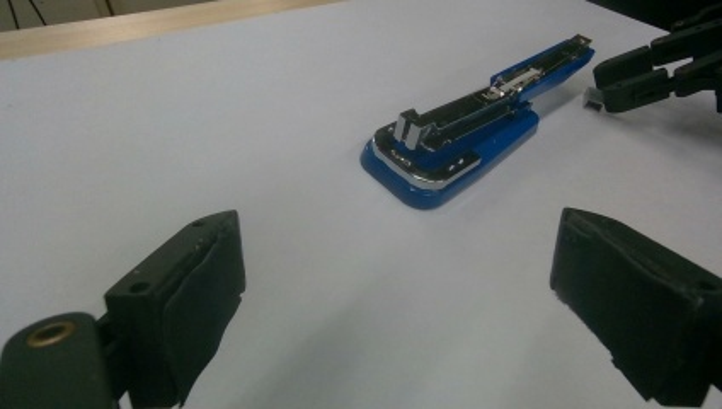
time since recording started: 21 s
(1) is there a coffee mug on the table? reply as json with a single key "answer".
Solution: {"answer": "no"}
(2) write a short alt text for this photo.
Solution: an opened blue stapler on a white tabletop between dark robot grippers.
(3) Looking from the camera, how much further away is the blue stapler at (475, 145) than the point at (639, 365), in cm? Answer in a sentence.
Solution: Depth difference is 15.9 cm.
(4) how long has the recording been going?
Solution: 21 seconds
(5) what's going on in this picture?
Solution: a blue stapler lies opened up on a white surface, with dark gripper fingers in the foreground and another dark gripper at the right holding a small silvery piece.
